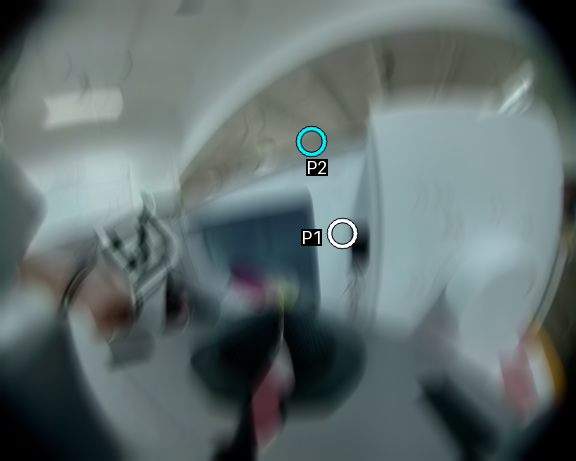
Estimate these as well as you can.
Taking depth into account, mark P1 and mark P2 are 22.0 feet apart.
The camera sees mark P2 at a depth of 18.2 feet.
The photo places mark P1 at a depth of 0.3 feet.
